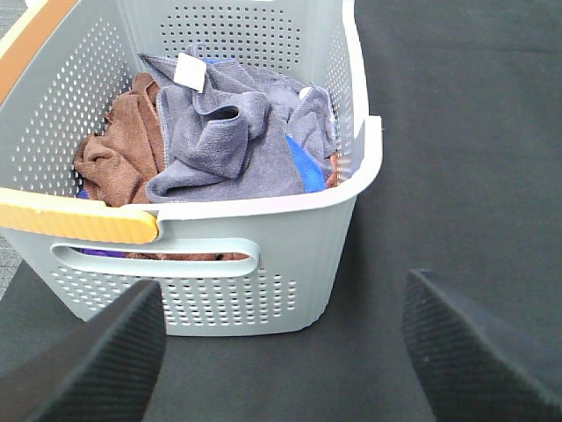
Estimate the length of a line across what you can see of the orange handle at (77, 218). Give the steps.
Actual size ≈ 2.2 cm
Endpoints: (75, 238), (80, 199)
Size in pixels = √((80 - 75)² + (238 - 199)²) = 39 px
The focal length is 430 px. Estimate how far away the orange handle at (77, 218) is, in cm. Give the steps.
Distance = focal length · actual size / size in pixels = 430 · 2.2 / 39 = 24.3 cm
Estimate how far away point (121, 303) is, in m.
0.098
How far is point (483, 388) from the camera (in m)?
0.079
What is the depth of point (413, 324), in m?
0.111
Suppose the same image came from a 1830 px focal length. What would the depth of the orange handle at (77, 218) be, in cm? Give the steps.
Distance = focal length · actual size / size in pixels = 1830 · 2.2 / 39 = 103.2 cm
